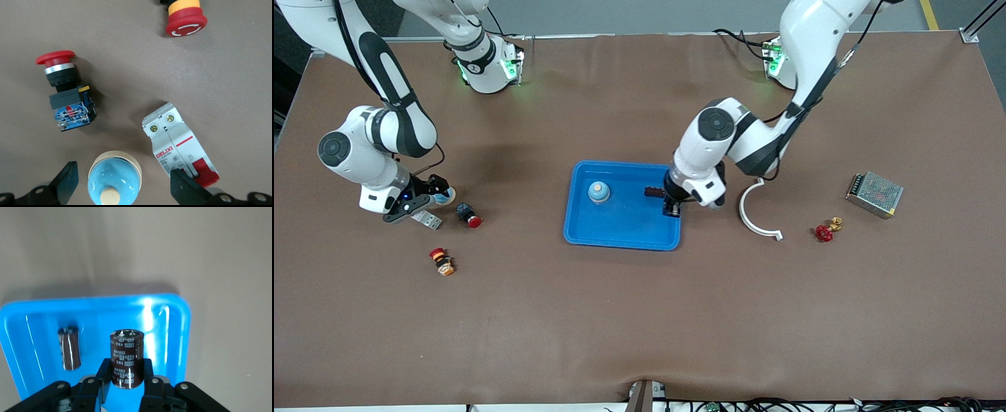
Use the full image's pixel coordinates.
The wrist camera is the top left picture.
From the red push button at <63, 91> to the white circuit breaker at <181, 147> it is 122 mm.
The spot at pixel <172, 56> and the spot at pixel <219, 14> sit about 64 mm from each other.
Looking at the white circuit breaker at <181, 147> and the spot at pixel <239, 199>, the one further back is the white circuit breaker at <181, 147>.
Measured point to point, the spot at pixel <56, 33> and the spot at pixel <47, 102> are 78 mm apart.
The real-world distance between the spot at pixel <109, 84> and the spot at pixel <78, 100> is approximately 41 mm.
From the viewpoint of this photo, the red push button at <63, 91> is 163 mm away.
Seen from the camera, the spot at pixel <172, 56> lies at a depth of 181 mm.
